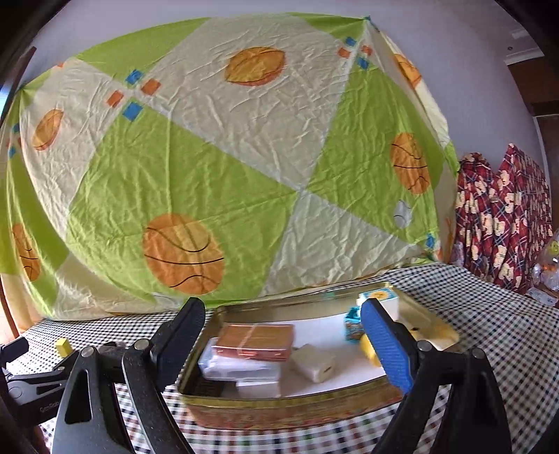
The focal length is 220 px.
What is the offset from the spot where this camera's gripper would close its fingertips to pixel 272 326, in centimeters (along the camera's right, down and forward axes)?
(-1.1, 5.0, 7.6)

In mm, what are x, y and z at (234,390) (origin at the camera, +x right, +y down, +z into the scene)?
(-51, 162, 187)

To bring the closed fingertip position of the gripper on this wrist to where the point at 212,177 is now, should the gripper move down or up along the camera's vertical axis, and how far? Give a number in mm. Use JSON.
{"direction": "up", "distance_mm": 148}

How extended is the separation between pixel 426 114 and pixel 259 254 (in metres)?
0.639

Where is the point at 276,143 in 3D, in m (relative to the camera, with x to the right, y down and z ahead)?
(-0.009, -0.182, 0.376)

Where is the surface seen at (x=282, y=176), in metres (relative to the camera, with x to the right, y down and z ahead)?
(0.002, -0.118, 0.385)

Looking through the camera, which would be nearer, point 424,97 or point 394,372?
point 394,372

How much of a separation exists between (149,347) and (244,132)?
382mm

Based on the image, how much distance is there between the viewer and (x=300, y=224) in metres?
0.403

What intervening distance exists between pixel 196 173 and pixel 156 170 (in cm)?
8.1

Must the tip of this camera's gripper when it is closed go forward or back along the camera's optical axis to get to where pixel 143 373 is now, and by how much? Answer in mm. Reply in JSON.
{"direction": "back", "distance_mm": 78}

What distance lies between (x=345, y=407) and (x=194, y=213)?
0.358 meters

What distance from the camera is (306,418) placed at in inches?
5.49

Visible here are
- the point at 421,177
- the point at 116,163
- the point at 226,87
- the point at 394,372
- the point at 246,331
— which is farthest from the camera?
the point at 421,177

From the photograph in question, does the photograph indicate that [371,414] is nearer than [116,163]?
Yes

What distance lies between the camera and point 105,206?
1.014ft

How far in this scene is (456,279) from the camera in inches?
13.77

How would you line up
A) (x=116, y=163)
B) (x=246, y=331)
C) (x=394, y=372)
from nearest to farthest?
1. (x=394, y=372)
2. (x=246, y=331)
3. (x=116, y=163)

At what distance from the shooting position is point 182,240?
0.358 metres

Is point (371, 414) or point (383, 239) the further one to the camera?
point (383, 239)

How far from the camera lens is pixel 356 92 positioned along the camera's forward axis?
1.303 ft

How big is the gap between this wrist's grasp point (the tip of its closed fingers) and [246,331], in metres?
0.097

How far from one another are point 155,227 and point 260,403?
335 millimetres

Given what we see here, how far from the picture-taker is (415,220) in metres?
0.460

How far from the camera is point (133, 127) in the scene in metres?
0.303

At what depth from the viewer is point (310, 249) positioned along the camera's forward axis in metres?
0.415

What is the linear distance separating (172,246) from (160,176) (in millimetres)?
130
